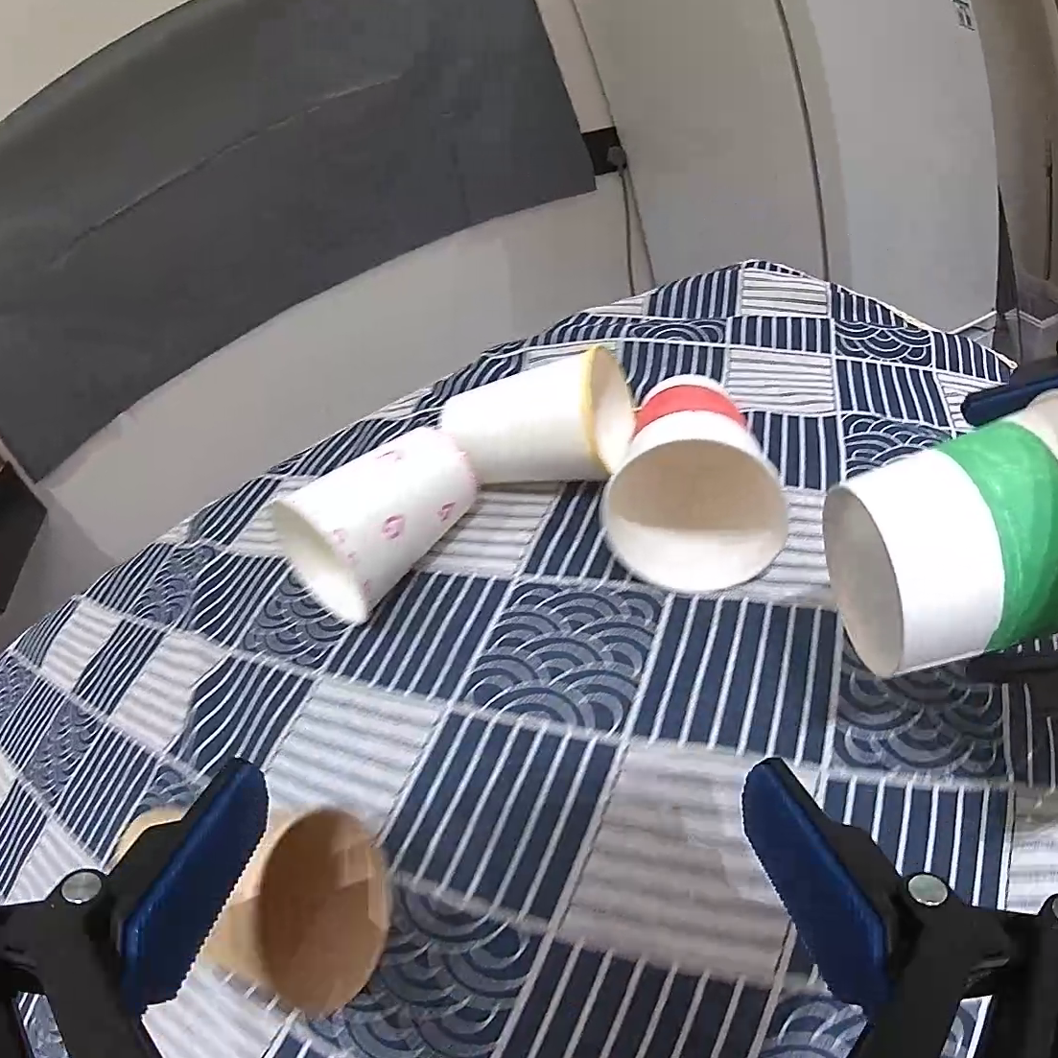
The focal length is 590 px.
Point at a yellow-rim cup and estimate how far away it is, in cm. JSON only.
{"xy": [543, 426], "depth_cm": 27.1}
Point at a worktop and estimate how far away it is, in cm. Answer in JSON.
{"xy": [505, 704], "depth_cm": 23.4}
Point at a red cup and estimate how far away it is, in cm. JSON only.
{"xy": [696, 498], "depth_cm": 22.9}
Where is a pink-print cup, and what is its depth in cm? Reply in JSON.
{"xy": [370, 531], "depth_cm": 25.4}
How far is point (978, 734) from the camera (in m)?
0.158
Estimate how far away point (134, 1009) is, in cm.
5.1
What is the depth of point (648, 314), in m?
0.410
